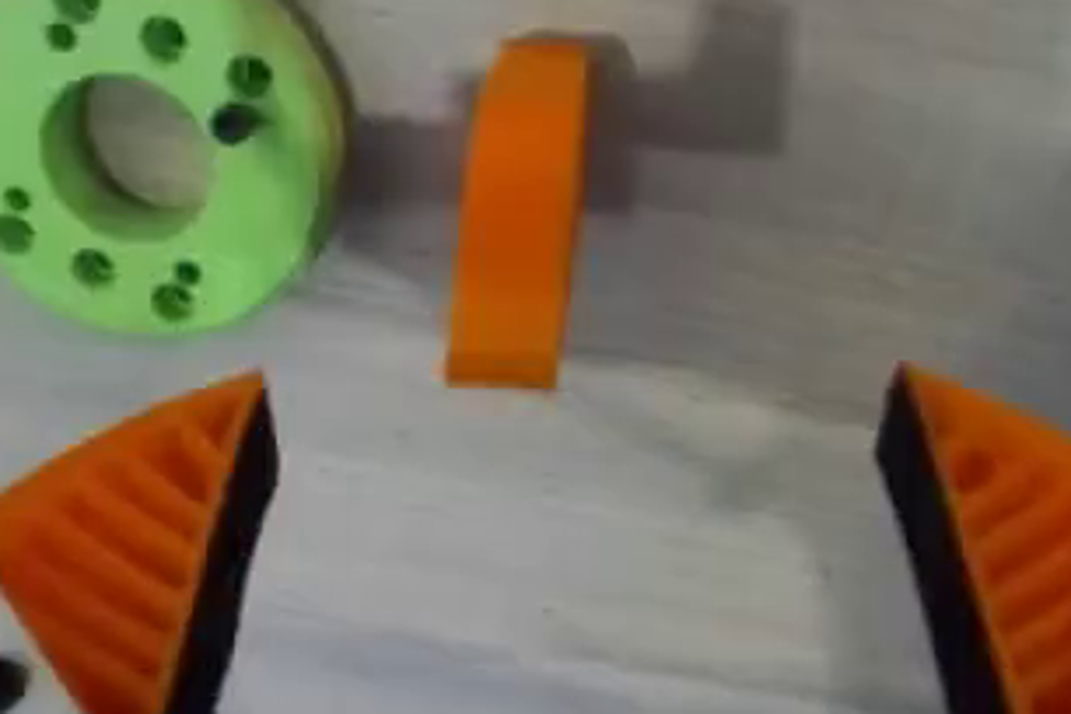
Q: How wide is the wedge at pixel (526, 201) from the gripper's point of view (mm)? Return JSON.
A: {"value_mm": 21}
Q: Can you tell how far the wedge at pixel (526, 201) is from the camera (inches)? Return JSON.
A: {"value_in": 9.0}
